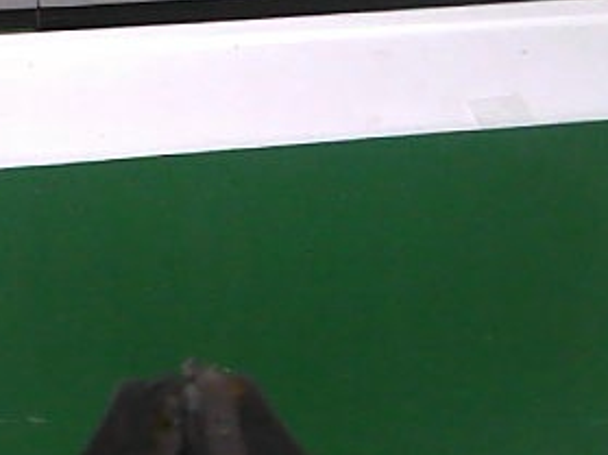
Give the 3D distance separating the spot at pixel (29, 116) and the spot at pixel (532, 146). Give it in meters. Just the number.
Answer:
0.233
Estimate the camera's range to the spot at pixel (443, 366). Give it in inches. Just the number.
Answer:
13.9
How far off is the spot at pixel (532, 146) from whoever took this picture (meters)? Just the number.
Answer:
0.428
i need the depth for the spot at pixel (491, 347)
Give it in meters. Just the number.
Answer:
0.361
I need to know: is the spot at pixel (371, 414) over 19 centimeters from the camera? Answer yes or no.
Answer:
yes
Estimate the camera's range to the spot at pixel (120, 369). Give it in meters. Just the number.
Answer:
0.339
